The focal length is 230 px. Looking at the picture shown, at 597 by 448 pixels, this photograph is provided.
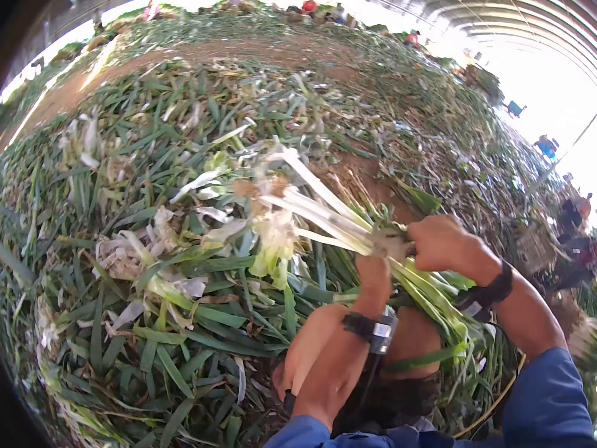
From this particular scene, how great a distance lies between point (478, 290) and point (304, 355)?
0.338 m

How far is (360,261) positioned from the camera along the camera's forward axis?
434 millimetres

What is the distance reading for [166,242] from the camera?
0.613 metres

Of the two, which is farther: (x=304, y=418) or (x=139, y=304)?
(x=139, y=304)

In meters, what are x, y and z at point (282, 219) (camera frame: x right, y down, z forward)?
(-0.040, -0.012, 0.555)

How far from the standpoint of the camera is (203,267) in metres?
0.650

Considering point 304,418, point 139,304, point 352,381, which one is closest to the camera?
point 304,418

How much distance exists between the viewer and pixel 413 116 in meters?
2.091

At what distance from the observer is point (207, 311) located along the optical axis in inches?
24.06

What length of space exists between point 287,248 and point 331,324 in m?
0.319

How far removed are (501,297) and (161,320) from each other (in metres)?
0.781

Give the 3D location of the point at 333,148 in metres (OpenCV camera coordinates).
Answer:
(0.222, -0.489, 1.424)

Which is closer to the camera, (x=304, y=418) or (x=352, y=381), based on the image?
(x=304, y=418)

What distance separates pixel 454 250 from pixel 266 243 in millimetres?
460

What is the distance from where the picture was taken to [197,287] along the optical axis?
0.617 meters

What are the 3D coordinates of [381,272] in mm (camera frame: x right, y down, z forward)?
(152, 90, 398)

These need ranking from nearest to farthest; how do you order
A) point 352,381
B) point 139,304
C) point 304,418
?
1. point 304,418
2. point 352,381
3. point 139,304

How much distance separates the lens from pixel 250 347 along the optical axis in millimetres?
700

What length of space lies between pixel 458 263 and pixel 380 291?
0.164 m

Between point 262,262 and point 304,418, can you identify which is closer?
point 304,418

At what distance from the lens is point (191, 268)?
63.3 centimetres

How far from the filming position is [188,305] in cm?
58.3

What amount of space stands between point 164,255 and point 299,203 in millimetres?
444
